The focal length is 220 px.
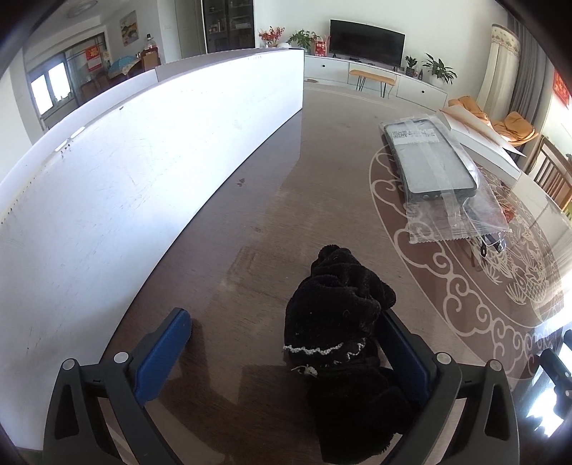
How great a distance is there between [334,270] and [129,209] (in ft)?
0.359

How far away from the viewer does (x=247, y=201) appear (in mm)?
169

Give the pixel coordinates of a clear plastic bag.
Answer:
(433, 161)

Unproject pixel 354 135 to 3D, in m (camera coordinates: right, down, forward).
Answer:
(0.094, -0.145, 0.243)

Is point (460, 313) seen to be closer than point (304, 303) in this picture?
No

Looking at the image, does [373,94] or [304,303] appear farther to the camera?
[373,94]

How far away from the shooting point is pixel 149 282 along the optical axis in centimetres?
12.8

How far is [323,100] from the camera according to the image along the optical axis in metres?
0.327

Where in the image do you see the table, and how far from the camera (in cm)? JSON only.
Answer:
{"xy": [250, 222], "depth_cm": 15.7}

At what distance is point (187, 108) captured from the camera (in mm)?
107

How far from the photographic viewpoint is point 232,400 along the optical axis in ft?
0.296

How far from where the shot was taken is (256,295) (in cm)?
12.5

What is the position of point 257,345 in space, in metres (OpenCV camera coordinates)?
(-0.012, 0.051, 0.108)

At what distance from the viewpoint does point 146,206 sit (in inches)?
4.33

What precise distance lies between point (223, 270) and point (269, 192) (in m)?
0.077

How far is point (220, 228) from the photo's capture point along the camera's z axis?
15.4 centimetres

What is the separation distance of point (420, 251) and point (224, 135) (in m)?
0.176

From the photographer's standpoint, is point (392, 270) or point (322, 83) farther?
point (322, 83)

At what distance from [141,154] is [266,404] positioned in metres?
0.143
